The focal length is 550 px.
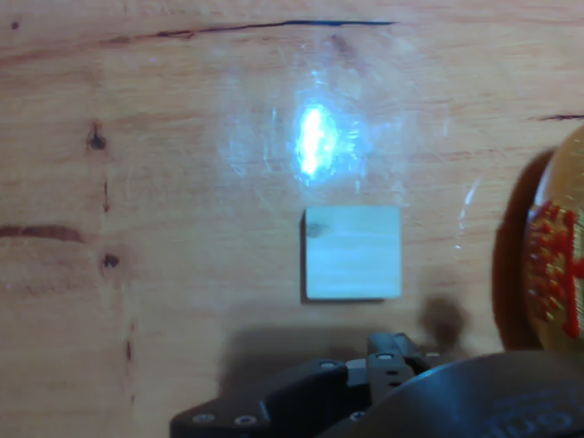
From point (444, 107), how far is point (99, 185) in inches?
7.69

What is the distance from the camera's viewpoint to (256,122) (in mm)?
305

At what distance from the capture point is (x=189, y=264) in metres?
0.30

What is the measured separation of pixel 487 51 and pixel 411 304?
14.5 centimetres

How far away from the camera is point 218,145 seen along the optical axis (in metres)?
0.30

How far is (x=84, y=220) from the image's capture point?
30.5 cm

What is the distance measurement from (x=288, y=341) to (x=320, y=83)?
0.14m

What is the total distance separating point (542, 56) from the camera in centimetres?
30.3

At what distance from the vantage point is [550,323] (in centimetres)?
25.7

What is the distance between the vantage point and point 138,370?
30.0 centimetres

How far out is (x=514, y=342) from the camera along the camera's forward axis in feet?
0.98

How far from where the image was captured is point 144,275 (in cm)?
30.3

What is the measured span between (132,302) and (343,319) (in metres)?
0.12

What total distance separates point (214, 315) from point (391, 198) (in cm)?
11.6

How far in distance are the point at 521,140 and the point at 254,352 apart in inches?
7.32

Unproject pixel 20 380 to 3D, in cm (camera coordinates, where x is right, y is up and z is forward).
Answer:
(-14.8, -8.8, 30.1)

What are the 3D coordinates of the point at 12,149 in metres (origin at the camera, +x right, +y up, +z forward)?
(-0.155, 0.039, 0.307)

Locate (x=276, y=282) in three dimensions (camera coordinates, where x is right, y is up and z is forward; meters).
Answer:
(-0.008, -0.035, 0.301)
